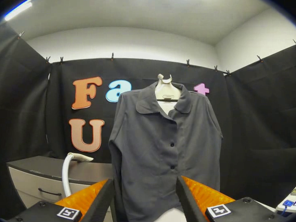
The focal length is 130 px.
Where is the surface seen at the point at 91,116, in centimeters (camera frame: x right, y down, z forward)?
(-48.4, 4.0, 105.7)

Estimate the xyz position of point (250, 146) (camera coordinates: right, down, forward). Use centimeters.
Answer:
(100.7, 35.4, 97.4)

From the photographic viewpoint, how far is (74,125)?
0.999m

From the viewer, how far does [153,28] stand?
2.035 meters

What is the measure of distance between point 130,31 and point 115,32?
26.1 cm

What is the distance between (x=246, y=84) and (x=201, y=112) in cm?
114.5

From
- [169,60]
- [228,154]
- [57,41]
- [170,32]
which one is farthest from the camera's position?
[170,32]

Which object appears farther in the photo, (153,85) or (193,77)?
(193,77)

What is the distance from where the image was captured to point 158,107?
518 millimetres

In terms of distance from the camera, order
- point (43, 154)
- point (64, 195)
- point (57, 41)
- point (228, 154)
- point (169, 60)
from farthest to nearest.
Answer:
point (57, 41) → point (169, 60) → point (228, 154) → point (43, 154) → point (64, 195)

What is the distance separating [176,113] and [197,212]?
1.561 ft

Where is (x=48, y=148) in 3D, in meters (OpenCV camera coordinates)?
(-0.929, 0.367, 0.945)

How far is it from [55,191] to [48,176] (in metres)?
0.080

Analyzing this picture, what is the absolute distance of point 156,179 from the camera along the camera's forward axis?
1.417ft

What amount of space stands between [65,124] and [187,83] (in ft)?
4.123

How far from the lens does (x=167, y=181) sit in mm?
430

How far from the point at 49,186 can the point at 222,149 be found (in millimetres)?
1416

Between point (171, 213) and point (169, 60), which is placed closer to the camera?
point (171, 213)

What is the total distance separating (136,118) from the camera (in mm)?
508

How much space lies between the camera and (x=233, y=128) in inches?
48.22

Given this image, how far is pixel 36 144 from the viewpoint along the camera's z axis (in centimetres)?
81.1

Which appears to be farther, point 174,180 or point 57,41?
point 57,41

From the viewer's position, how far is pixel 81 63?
119.0cm
